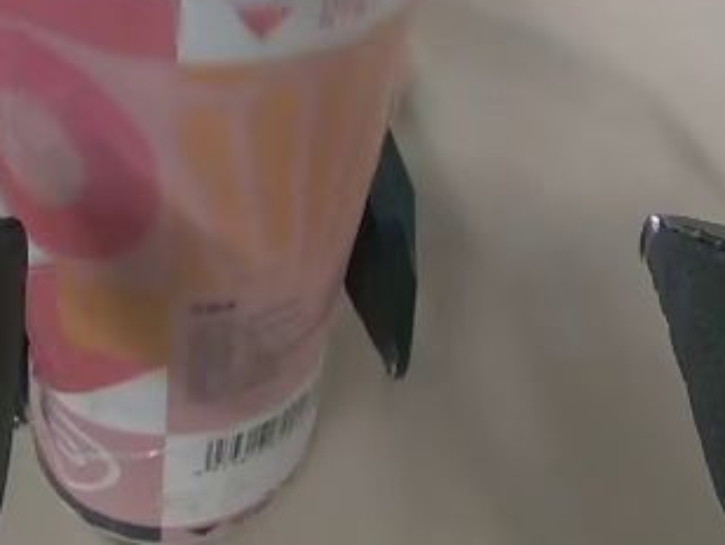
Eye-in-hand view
Out of point (102, 210) and point (69, 492), which is closer in? Tell me briefly. -> Of point (102, 210) and point (69, 492), the one in front from the camera's view is point (102, 210).
Out of point (611, 73) and point (660, 233), which is closer in? Tell me briefly. -> Of point (611, 73) and point (660, 233), the one in front from the camera's view is point (660, 233).
Out of point (78, 261) and point (470, 167), which is closer in? Tell me briefly. -> Of point (78, 261) and point (470, 167), the one in front from the camera's view is point (78, 261).
